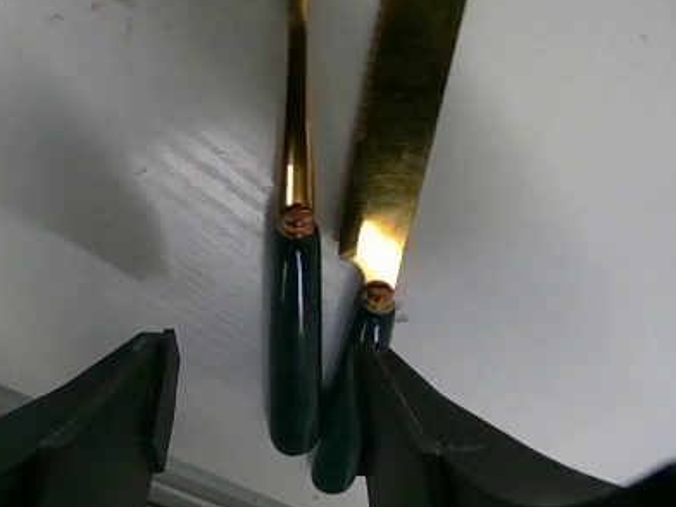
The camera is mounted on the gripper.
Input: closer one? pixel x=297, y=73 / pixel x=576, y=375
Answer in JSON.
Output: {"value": "pixel x=297, y=73"}
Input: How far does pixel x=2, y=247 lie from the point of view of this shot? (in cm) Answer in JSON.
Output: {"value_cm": 14.0}
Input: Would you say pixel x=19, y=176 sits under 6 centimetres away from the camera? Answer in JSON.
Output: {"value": false}
